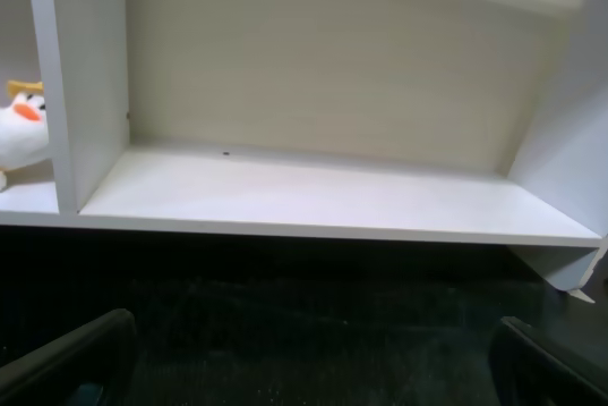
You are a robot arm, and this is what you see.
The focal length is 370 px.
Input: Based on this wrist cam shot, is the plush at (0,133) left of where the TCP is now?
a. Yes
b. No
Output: a
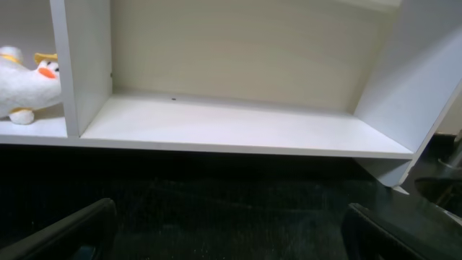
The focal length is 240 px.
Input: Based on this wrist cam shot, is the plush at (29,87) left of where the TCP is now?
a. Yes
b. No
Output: a
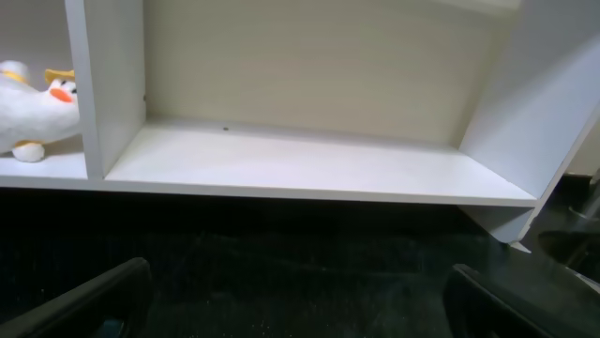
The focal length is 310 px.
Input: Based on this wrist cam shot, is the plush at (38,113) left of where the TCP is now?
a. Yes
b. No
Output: a
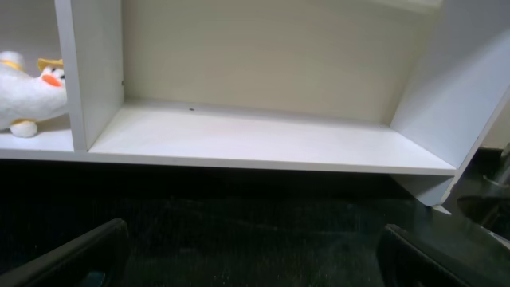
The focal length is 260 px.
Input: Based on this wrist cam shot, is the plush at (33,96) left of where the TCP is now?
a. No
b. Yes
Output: b
